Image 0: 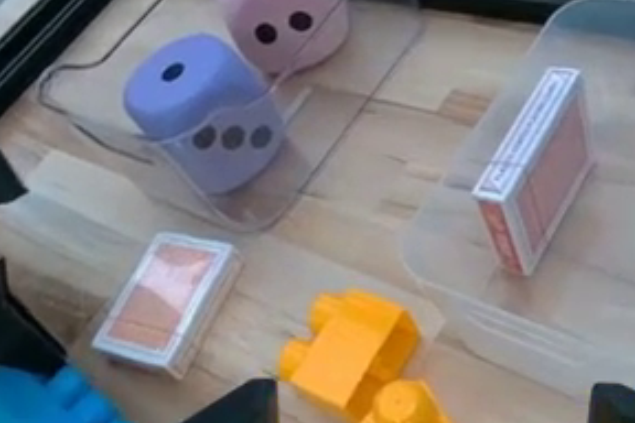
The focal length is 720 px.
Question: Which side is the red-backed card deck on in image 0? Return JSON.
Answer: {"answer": "right"}

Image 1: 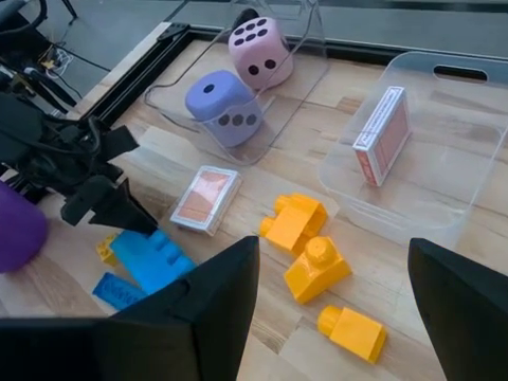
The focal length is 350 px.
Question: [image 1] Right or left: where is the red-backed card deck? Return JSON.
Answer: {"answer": "right"}

